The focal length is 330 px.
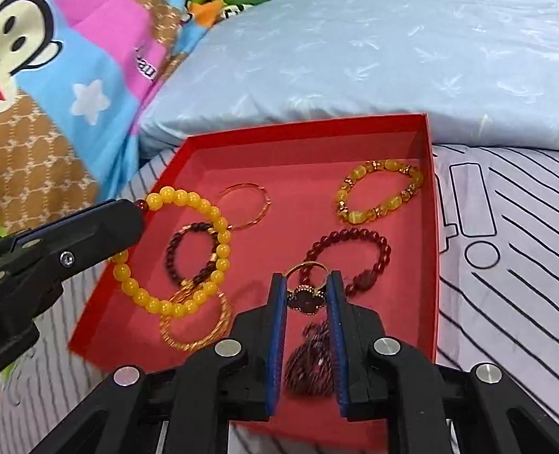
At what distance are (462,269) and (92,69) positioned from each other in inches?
19.31

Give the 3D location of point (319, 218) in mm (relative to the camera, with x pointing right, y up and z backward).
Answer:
(33, 7, -269)

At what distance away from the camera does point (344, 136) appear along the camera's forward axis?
27.8cm

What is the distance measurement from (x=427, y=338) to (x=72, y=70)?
0.492 m

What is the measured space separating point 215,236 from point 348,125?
151 mm

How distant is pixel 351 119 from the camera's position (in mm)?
263

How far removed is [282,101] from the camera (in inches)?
13.19

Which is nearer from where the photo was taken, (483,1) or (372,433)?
(372,433)

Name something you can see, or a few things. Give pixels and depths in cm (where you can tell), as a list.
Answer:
- yellow bead bracelet [199, 266]
- thin gold bangle [247, 207]
- red tray [432, 218]: 19.0 cm
- pale blue pillow [467, 57]: 30.1 cm
- amber bead bracelet [381, 191]
- red bead bracelet [349, 255]

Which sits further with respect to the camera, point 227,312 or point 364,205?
point 364,205

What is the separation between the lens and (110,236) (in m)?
0.111

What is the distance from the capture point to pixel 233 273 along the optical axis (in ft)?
0.860

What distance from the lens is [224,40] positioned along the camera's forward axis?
0.561 metres

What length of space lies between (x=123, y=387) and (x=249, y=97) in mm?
351

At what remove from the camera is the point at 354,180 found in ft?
0.916

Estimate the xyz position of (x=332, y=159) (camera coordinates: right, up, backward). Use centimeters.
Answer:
(4.9, 6.3, -30.0)

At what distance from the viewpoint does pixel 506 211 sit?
209 millimetres
